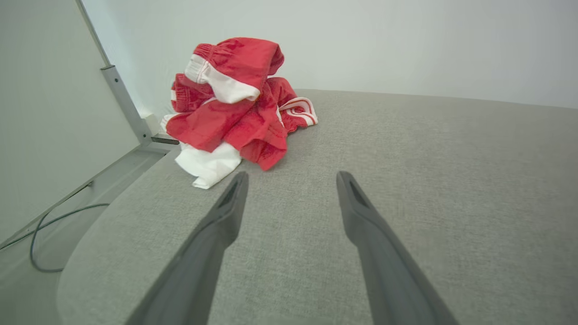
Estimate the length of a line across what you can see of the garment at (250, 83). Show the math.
Real size ≈ 14.3 cm
Edges: (232, 146), (264, 40)
Size in the image = √((264 − 232)² + (146 − 40)²) = 111 px
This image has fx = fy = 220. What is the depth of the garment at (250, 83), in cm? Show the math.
Depth = focal length × real size / size in the image = 220 × 14.3 / 111 = 28.3 cm
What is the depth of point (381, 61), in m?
0.57
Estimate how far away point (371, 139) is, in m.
0.29
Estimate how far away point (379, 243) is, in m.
0.07
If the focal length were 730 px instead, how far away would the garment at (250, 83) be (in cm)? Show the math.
Depth = focal length × real size / size in the image = 730 × 14.3 / 111 = 94.0 cm
